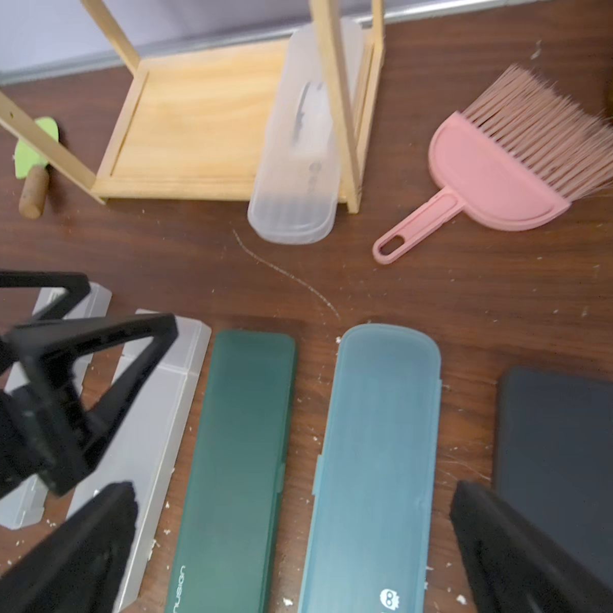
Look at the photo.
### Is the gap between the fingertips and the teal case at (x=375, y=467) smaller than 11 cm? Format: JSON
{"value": false}

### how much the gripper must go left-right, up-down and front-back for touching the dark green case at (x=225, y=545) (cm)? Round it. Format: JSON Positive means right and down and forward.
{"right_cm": -4, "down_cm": 16, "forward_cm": 8}

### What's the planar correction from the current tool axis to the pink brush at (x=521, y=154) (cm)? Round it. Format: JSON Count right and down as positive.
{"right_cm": 20, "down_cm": -7}

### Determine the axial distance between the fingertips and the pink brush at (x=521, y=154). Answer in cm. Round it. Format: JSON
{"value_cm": 25}

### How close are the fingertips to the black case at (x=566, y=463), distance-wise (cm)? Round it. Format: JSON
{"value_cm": 21}

